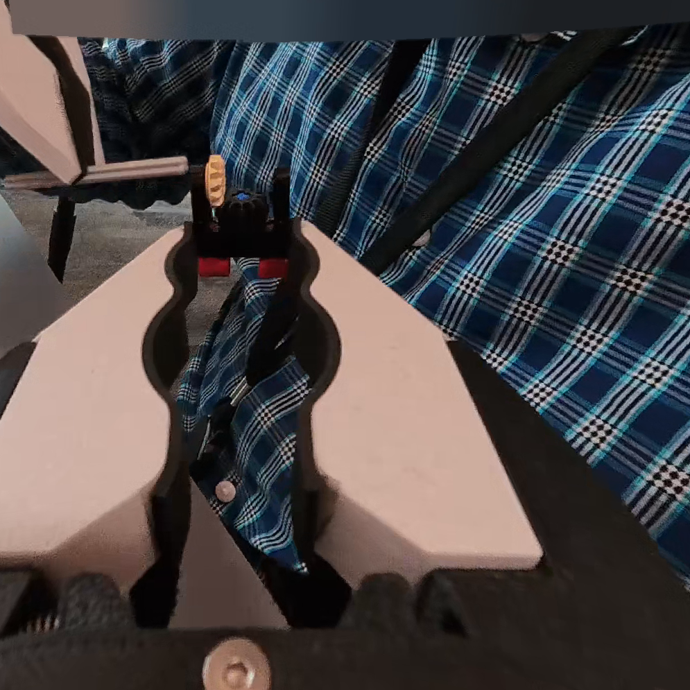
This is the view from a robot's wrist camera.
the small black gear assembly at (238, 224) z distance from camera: 13.4 centimeters
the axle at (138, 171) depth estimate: 12.6 centimeters
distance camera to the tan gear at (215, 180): 12.5 centimeters
